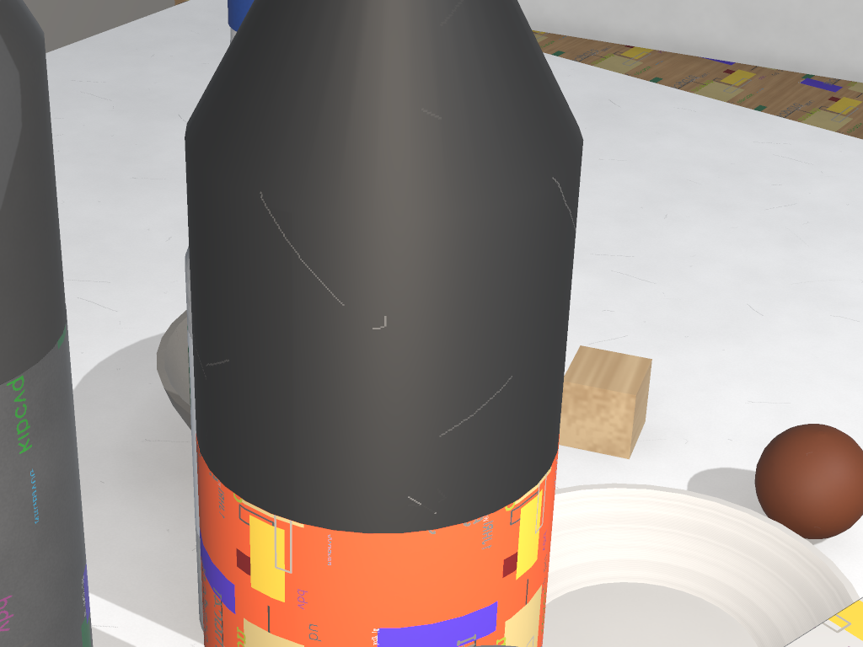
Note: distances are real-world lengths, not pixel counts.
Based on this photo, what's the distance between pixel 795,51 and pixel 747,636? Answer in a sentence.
A straight line from pixel 795,51 to pixel 747,636 would be 2476mm long.
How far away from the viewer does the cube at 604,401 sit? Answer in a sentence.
The camera sees the cube at 604,401 at a depth of 687mm.
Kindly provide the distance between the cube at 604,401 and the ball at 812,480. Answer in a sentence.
The Euclidean distance from the cube at 604,401 to the ball at 812,480 measures 94mm.
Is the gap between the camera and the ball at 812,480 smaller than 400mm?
no
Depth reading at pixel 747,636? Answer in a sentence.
From the viewpoint of this photo, pixel 747,636 is 596mm away.
